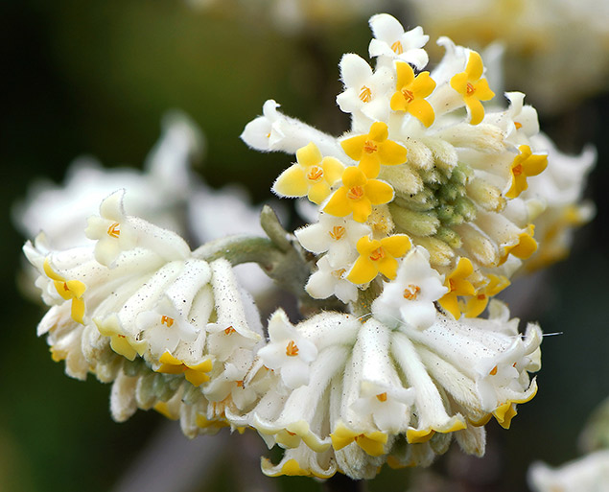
Input: How long is the flower cluster at (363, 252) from one end to the other? Measure in mm. Leave out the unit.
Output: 92
Input: Estimate depth: the flower cluster at (363, 252). Measure in mm. Leave out the unit.
Output: 197
Input: How far is the four-petaled flower at (410, 292) from the flower cluster at (363, 252)? Measure in mm. Leave out the unit.
Output: 10
Input: Checking: how far is the yellow tubular flower at (473, 87) from my camera right now? Measure in mm. Leave out the unit.
Output: 208
